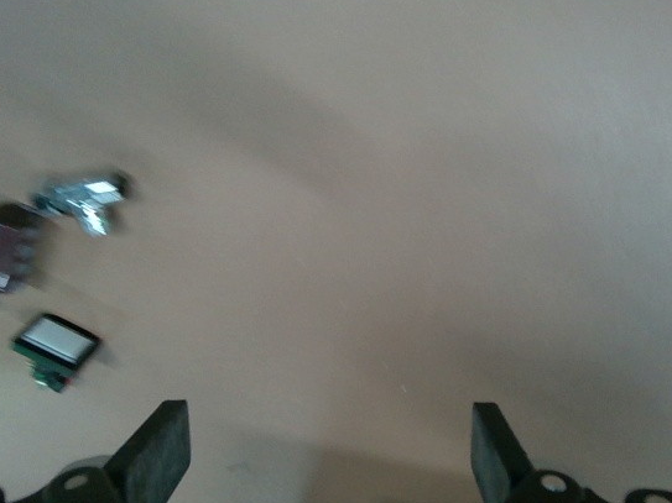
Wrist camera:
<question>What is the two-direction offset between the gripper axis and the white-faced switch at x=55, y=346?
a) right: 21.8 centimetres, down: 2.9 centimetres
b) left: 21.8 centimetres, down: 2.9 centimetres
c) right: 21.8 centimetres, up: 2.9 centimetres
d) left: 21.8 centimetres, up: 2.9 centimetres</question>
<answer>b)</answer>
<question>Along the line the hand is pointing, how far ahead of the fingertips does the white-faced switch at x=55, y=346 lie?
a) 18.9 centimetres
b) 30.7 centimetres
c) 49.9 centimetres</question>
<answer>a)</answer>
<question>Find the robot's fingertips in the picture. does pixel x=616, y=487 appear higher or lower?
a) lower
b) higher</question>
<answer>a)</answer>
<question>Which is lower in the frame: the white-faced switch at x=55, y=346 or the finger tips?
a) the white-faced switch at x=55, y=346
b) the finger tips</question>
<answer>b)</answer>
